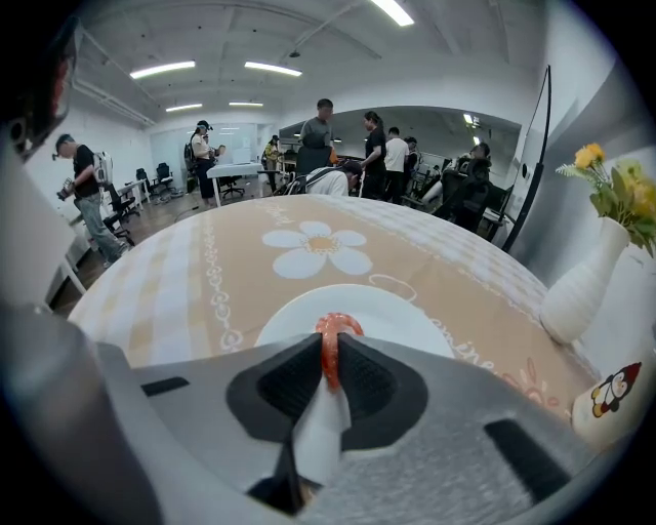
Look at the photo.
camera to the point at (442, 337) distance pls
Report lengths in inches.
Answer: The point at (442, 337) sits about 4.8 inches away.
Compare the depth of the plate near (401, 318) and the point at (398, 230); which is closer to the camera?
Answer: The plate near (401, 318), I think.
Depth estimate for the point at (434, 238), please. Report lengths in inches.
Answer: 13.0 inches or so.
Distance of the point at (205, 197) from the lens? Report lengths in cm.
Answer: The point at (205, 197) sits about 235.9 centimeters away.
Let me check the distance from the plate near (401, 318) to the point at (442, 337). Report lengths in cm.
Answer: Close to 4.7 centimeters.
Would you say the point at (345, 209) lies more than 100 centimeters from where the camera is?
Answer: No.
